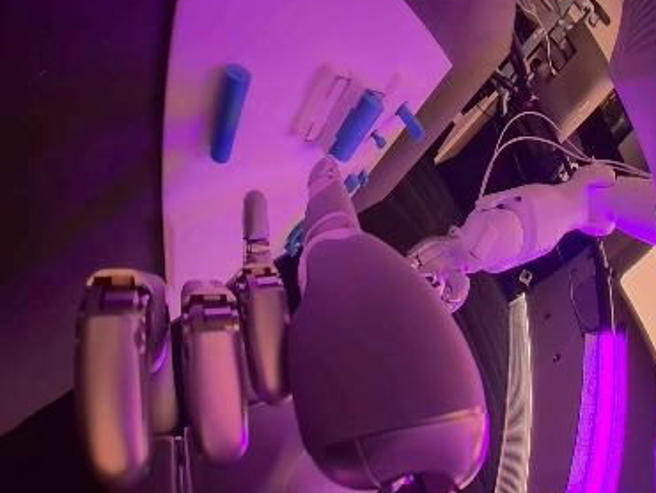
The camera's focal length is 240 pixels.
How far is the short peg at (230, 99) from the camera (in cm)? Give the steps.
True size ≈ 4.7 cm
Edge pixels: (214, 159), (239, 67)
Apparent size = √((239 − 214)² + (159 − 67)²) = 95 px
Distance from the camera = focal length × true size ÷ apparent size = 240 × 4.7 ÷ 95 = 11.9 cm
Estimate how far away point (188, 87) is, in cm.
10.2
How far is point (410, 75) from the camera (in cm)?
23.3
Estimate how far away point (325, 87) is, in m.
0.16
